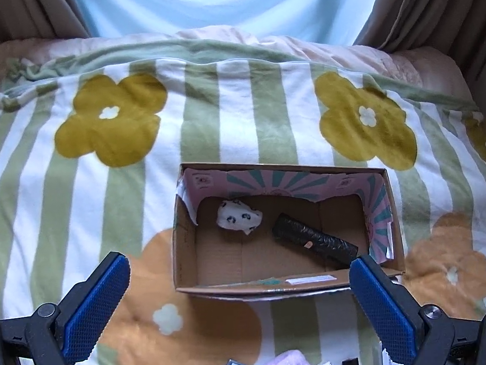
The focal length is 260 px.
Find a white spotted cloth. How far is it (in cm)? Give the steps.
Location: (238, 215)
Edges: (217, 211), (260, 222)
Apparent size = sqrt((260 - 217)^2 + (222 - 211)^2) = 44 px
Physical size ≈ 7.3 cm
Depth = focal length * physical size / apparent size = 260 * 7.3 / 44 = 43.1 cm
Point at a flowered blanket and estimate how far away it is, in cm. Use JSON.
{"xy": [28, 185], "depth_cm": 42.6}
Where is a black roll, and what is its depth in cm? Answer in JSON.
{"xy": [314, 239], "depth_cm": 41.9}
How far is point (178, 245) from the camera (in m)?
0.34
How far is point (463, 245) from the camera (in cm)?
42.8
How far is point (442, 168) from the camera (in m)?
0.49
